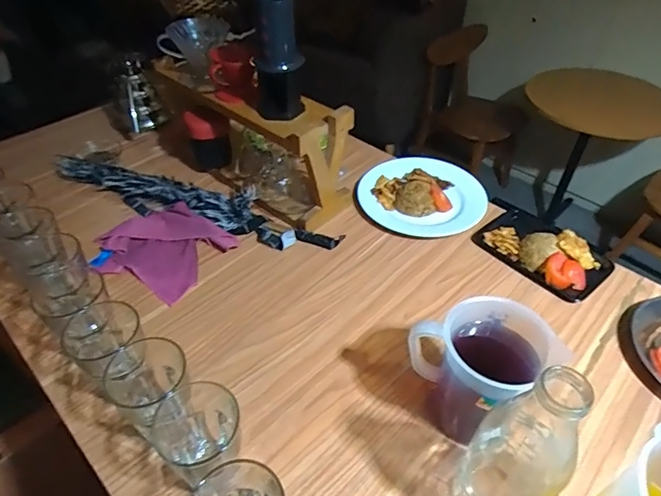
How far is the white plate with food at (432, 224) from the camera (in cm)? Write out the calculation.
Endpoints: (355, 197), (487, 197)
True size ≈ 26.6 cm
Size in the image = 487 − 355 = 132 px
Focal length ≈ 450 px
Distance = focal length × true size / size in the image = 450 × 26.6 / 132 = 90.7 cm
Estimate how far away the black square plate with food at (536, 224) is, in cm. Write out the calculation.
Endpoints: (492, 220), (599, 285)
True size ≈ 22.1 cm
Size in the image = √((599 − 492)² + (285 − 220)²) = 125 px
Distance = focal length × true size / size in the image = 450 × 22.1 / 125 = 79.6 cm
